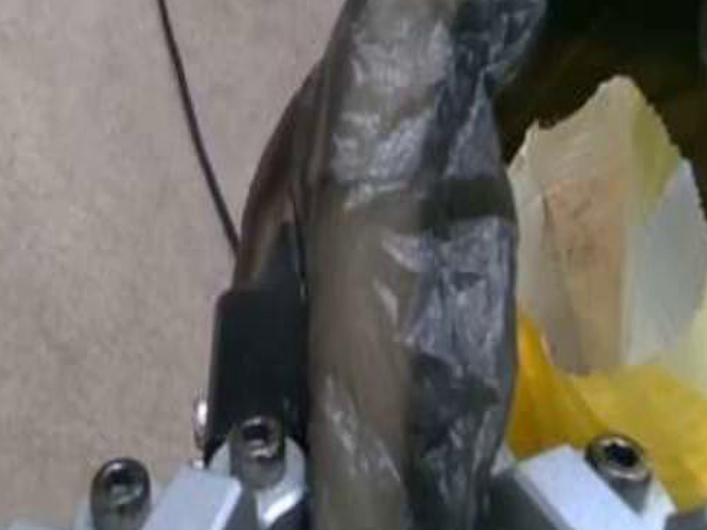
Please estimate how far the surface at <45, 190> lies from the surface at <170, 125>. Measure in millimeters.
About 121 millimeters, straight-line.

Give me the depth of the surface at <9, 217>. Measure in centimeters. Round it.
It's about 53 centimeters away.

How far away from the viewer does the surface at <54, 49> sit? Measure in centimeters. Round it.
Maybe 63 centimeters.

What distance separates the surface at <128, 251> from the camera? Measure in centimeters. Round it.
54 centimeters, roughly.

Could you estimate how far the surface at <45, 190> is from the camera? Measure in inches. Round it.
That's 22 inches.

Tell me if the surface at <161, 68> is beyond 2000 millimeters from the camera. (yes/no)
no

